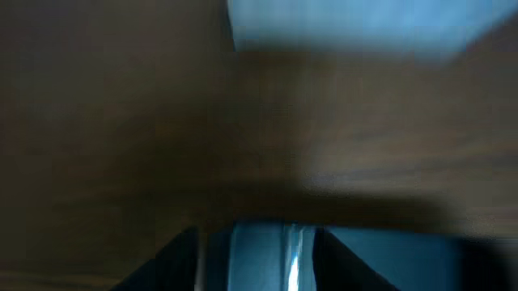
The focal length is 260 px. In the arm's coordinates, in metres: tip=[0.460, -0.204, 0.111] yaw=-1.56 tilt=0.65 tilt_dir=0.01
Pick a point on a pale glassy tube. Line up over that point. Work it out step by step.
Pale glassy tube: pixel (295, 263)
Spot straight below the gripper: (255, 217)
Gap right in the image ≈ 0.033 m
Gap up in the image ≈ -0.033 m
Image right, in the arm's axes = (cos(yaw), sin(yaw)) = (cos(-1.56), sin(-1.56)) = (0.011, -1.000)
Image up, in the arm's axes = (-sin(yaw), cos(yaw)) = (1.000, 0.011)
Move = gap right × image right + gap up × image up = 0.033 × (0.011, -1.000) + (-0.033) × (1.000, 0.011) = (-0.033, -0.033) m
Target = tip + move = (0.460, -0.204) + (-0.033, -0.033) = (0.427, -0.237) m
Distance to move = √((-0.033)² + (-0.033)²) = 0.047 m
Lined up before the move (within 0.02 m)? 0.047 ≥ 0.02, so no
